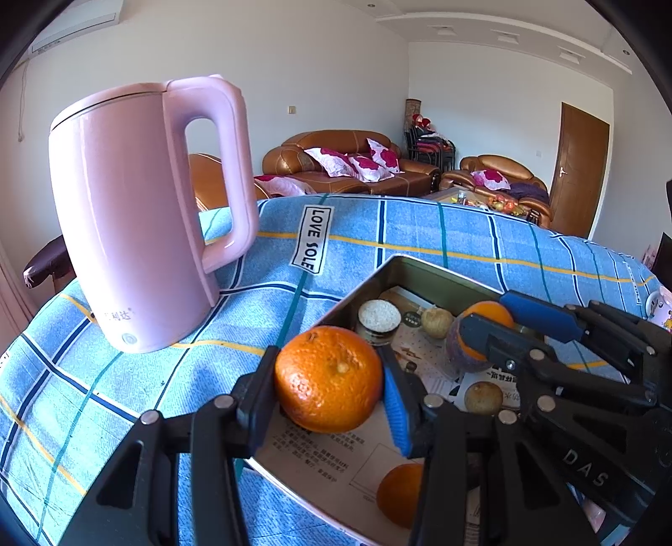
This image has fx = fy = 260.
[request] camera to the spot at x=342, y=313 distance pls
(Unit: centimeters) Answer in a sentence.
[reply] Relative to the camera, the spot at x=342, y=313 sits at a depth of 17.4 centimeters.
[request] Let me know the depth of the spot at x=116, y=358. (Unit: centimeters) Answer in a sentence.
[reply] The estimated depth of the spot at x=116, y=358 from the camera is 16.9 centimeters.
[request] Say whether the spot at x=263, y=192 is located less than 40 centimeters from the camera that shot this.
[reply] Nope.
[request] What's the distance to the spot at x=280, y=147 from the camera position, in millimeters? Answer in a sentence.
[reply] The spot at x=280, y=147 appears at a camera distance of 2149 millimeters.
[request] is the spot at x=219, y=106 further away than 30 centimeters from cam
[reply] Nope.
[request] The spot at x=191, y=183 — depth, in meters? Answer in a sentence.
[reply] The spot at x=191, y=183 lies at roughly 0.184 meters from the camera.
